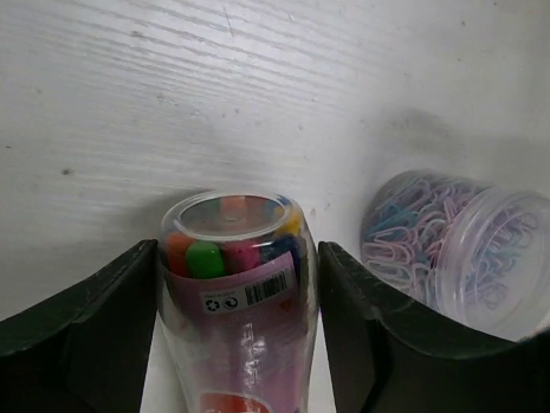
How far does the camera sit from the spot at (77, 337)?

8.0 centimeters

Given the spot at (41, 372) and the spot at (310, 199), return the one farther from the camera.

The spot at (310, 199)

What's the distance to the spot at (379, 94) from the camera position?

19.1 centimeters

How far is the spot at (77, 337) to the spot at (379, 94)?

15.2 centimeters

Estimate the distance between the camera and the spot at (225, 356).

13.0 centimeters

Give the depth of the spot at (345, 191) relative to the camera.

19.3 centimeters

